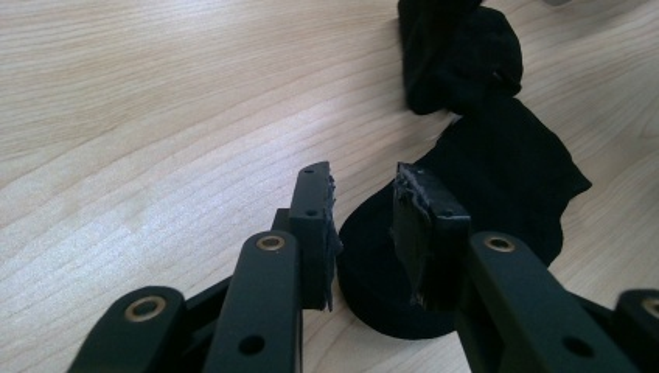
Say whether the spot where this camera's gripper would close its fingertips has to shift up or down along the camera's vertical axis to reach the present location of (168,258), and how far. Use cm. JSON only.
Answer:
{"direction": "down", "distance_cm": 2.6}

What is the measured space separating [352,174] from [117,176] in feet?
0.34

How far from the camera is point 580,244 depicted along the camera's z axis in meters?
0.19

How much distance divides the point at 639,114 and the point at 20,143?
368 millimetres

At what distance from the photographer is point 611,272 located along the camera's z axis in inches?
7.47

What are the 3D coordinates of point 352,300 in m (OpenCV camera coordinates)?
(0.009, 0.048, 0.142)

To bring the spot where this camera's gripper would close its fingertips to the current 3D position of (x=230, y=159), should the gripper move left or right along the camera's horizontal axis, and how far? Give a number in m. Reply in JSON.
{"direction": "left", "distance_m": 0.055}

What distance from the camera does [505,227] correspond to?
170 mm

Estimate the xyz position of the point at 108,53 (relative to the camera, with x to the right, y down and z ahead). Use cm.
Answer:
(-10.2, -6.1, 15.3)

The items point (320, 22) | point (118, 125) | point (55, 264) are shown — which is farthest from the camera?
point (320, 22)

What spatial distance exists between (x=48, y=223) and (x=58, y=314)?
0.03 meters

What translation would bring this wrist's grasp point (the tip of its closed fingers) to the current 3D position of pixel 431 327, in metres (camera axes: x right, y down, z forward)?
(0.032, 0.056, 0.026)

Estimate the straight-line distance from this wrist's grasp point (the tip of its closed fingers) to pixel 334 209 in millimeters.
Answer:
48

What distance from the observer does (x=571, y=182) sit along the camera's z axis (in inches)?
7.56

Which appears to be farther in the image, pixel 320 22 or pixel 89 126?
pixel 320 22

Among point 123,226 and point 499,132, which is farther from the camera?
point 499,132

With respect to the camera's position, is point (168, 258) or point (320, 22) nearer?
point (168, 258)

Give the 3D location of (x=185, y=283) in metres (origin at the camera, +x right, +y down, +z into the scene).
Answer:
(-0.056, 0.038, 0.131)

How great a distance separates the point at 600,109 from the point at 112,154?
0.30 metres

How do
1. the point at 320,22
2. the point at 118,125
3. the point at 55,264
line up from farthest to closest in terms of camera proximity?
the point at 320,22 → the point at 118,125 → the point at 55,264

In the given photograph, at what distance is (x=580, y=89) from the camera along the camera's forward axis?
23.7cm

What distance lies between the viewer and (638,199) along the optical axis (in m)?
0.21

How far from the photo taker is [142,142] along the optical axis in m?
0.14

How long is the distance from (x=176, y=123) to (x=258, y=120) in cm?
3.7

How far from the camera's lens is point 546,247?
6.83 inches

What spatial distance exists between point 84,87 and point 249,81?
71 millimetres

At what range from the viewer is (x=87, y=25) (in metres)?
0.15
